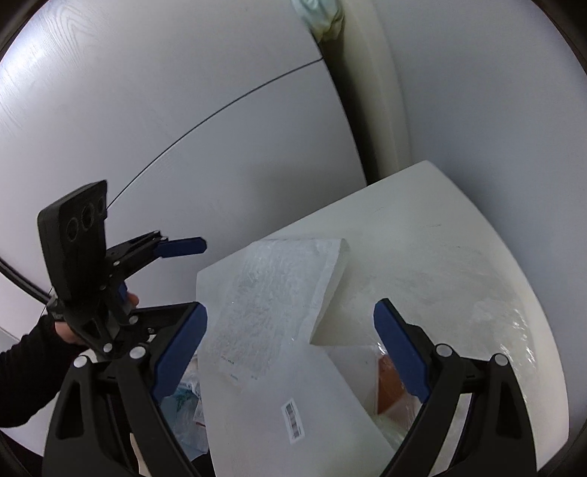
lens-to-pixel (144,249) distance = 17.6 cm
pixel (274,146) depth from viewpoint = 31.8 cm
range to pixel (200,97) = 23.7 cm
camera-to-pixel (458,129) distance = 19.7 cm
